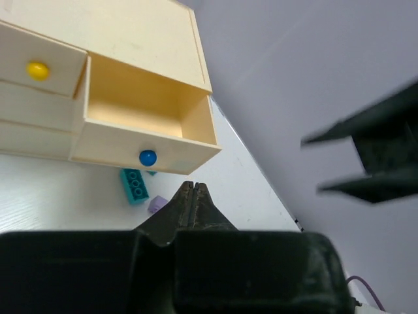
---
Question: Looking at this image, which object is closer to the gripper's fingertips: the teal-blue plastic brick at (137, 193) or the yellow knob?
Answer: the yellow knob

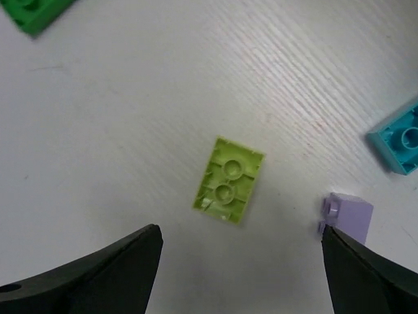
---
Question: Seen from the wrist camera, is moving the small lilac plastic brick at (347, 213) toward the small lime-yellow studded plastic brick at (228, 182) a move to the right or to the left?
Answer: left

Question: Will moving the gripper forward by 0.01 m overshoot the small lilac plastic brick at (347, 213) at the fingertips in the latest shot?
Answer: no

